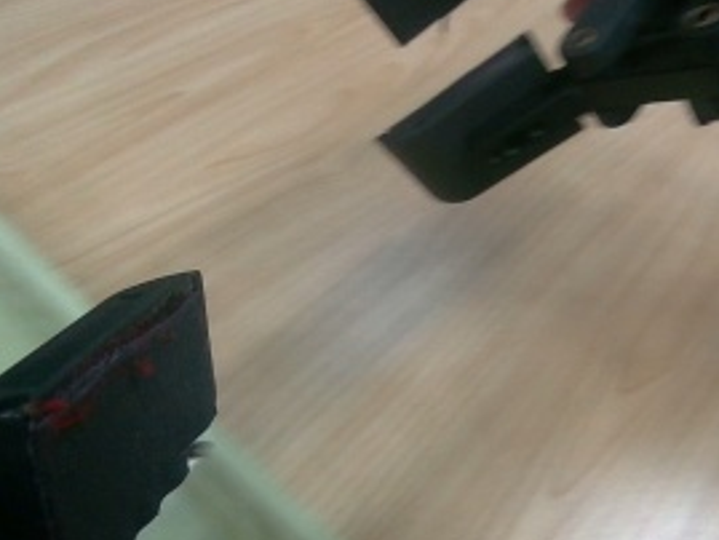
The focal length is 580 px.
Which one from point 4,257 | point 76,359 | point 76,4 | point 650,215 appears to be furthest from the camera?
point 76,4

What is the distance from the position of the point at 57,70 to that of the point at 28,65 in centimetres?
1.6

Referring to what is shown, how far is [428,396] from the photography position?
238mm

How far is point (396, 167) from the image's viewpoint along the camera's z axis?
317mm

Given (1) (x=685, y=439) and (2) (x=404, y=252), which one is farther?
(2) (x=404, y=252)

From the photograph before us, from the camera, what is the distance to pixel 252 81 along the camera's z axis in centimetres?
35.4

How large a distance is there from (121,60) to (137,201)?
0.12 meters

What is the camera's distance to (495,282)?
0.901ft

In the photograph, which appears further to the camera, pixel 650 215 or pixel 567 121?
pixel 650 215

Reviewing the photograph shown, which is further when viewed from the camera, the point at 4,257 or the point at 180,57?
the point at 180,57

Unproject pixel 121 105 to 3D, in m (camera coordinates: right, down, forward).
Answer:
(-0.127, -0.089, 0.335)

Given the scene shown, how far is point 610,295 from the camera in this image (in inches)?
10.71

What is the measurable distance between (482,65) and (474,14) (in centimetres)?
33.8

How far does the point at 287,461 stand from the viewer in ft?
0.73

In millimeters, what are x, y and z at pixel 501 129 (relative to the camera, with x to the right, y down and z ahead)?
(29, -29, 117)

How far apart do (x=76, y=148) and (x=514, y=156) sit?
0.26 metres

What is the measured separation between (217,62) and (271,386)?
216 millimetres

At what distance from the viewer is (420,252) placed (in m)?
0.28

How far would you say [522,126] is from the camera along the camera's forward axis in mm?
116

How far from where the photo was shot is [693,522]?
20.9cm

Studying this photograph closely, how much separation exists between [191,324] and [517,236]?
0.23m

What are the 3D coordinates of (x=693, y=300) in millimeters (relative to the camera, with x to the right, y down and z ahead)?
(168, 15, 273)

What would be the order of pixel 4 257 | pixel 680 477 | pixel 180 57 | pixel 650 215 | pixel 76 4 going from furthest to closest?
pixel 76 4 > pixel 180 57 > pixel 650 215 > pixel 4 257 > pixel 680 477
